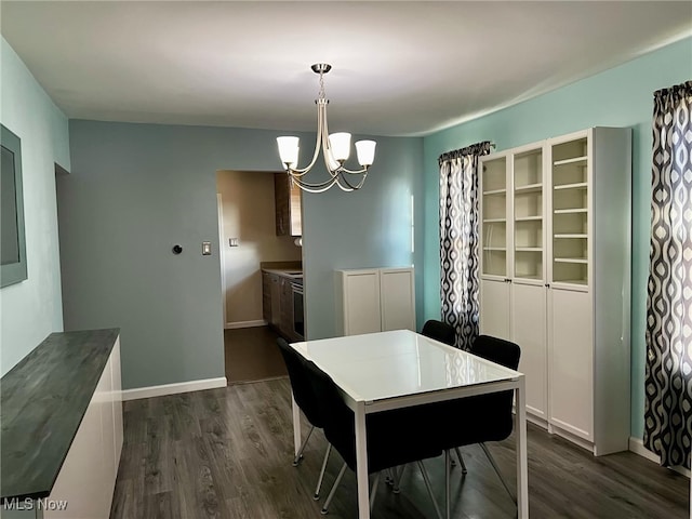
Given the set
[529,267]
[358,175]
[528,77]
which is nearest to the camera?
[528,77]

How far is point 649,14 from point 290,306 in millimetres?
4647

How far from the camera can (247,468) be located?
10.1ft

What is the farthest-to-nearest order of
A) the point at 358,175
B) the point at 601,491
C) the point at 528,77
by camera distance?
1. the point at 358,175
2. the point at 528,77
3. the point at 601,491

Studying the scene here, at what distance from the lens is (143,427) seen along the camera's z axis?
148 inches

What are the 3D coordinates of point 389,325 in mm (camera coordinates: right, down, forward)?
(462, 701, 5156)

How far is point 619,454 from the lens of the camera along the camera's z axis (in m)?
3.13

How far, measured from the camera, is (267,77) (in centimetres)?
314

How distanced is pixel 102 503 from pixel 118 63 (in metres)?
2.33

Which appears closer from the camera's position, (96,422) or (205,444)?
(96,422)

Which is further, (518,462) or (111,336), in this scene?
(111,336)

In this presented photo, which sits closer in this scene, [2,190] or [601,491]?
[2,190]

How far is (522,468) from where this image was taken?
7.82ft

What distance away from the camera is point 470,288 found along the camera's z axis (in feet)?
14.6

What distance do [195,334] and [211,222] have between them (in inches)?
42.7

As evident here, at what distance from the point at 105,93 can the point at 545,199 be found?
319 cm

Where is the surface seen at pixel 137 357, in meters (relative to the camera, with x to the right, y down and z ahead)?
(-1.91, 0.90, 4.48)

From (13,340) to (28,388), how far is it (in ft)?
1.44

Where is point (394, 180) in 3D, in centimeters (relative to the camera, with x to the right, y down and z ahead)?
(53, -87, 538)

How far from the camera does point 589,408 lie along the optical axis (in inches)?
123

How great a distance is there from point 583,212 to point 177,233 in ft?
11.2

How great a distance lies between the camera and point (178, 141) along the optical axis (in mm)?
4543

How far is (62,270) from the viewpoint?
13.8 ft
